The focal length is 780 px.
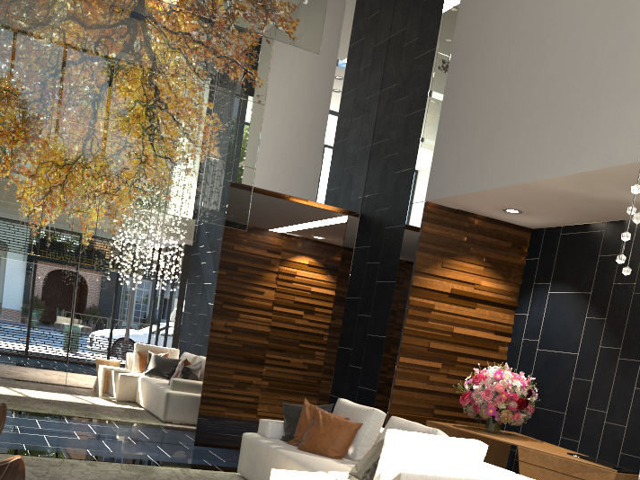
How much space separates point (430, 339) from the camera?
7.81m

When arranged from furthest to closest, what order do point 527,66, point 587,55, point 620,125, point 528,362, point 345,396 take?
point 345,396 > point 528,362 > point 527,66 > point 587,55 > point 620,125

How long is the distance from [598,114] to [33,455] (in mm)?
5097

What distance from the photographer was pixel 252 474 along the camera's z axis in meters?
6.41

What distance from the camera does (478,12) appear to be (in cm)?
773

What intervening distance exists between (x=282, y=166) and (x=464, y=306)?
8.01ft

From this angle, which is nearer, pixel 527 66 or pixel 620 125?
pixel 620 125

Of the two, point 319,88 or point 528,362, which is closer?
point 528,362

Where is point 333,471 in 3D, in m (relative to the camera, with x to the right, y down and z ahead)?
(0.10, 1.61, 5.36)

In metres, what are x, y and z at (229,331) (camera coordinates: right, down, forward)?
(-1.32, 1.30, 11.41)

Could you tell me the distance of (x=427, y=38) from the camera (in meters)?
8.52

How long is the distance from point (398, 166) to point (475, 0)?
1.61 metres

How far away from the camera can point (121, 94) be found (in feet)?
23.5

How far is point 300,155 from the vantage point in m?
8.82

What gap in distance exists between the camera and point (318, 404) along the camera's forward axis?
9.07m

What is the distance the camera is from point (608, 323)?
7.02 m

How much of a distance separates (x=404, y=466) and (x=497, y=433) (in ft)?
9.96

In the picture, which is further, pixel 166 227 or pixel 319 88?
pixel 319 88

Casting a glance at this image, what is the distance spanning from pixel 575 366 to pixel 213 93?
4113 millimetres

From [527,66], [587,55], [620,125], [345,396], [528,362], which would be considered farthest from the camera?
[345,396]

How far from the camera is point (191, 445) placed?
8.13 meters

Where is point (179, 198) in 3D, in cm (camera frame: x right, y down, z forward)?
(-126, -35, 732)

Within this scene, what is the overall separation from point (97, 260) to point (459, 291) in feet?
11.5
